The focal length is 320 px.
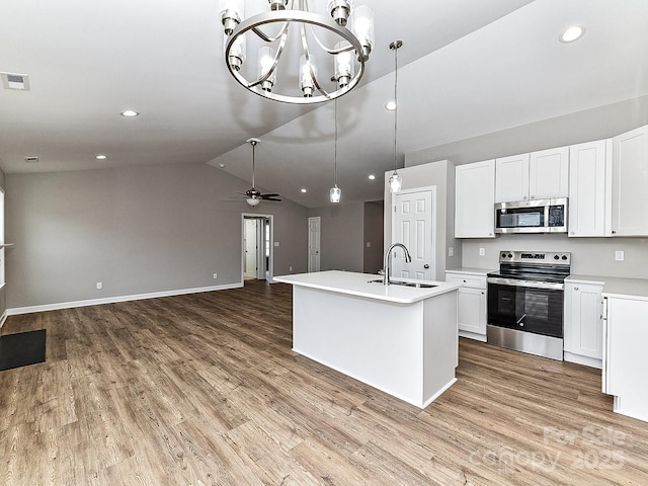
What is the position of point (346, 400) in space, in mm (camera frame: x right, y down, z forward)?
(188, 1298, 2627)

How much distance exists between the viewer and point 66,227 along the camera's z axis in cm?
599

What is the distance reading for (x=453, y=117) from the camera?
4164mm

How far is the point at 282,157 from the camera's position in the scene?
678 centimetres

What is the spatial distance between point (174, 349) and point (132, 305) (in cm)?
317

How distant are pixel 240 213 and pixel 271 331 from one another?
472 cm

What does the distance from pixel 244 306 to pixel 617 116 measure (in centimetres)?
608

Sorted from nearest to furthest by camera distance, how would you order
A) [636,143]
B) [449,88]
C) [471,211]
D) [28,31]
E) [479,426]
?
1. [28,31]
2. [479,426]
3. [636,143]
4. [449,88]
5. [471,211]

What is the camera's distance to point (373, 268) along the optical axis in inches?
360

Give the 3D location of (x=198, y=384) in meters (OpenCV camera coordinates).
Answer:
(-1.15, 1.30, 2.94)

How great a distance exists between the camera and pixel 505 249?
13.9 ft

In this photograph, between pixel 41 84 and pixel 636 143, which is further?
pixel 636 143

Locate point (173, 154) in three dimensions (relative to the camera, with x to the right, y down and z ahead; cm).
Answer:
(-281, -165, 595)

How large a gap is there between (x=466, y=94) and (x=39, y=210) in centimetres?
710

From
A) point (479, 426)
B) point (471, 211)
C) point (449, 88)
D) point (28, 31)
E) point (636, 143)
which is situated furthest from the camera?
point (471, 211)

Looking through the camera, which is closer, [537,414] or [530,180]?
[537,414]

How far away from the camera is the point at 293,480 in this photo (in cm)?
177

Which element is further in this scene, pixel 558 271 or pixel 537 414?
pixel 558 271

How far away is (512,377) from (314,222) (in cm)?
765

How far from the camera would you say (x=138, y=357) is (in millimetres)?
3580

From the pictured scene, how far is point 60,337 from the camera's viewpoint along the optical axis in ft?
14.2

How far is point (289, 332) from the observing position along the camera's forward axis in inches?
179

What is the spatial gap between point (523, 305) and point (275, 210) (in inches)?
279
